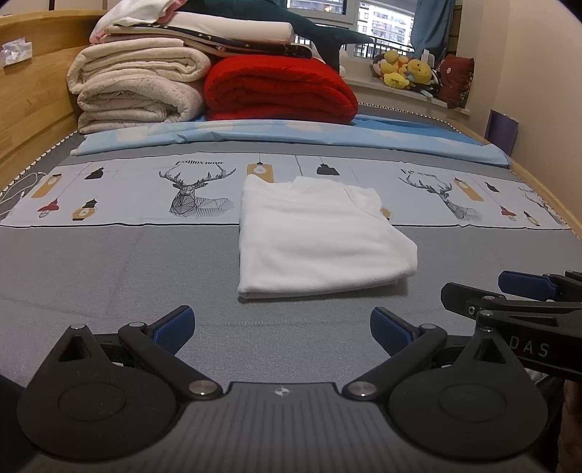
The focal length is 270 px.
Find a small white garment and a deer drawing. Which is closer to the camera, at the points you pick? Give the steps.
Small white garment: at (312, 235), depth ≈ 37.9 cm
Deer drawing: at (186, 204), depth ≈ 50.4 cm
Compare the depths: 37.9 < 50.4
Answer: small white garment
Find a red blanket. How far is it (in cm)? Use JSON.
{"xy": [243, 86], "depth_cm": 82.8}
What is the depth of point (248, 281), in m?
0.334
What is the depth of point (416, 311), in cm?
34.0
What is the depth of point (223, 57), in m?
0.852
